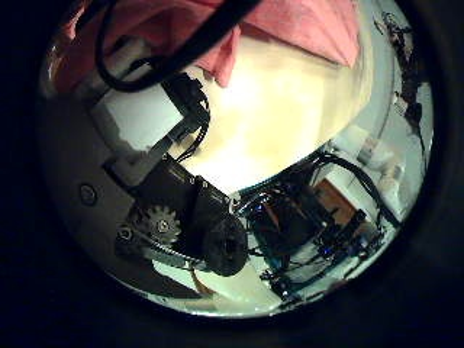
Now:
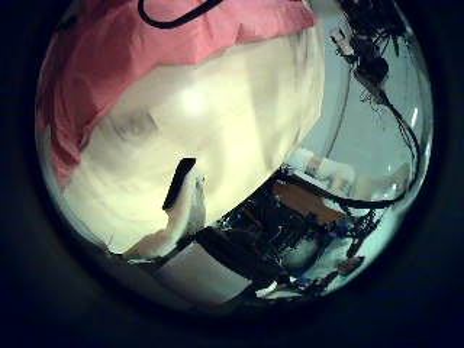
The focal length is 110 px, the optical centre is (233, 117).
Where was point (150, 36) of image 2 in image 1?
moved
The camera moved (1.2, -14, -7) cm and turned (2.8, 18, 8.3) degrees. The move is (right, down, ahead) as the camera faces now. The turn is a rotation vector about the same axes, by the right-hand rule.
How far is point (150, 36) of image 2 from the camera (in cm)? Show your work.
Same point in image 1: it moved, so can't triangulate
Depth by eye ≈ 5.5 cm
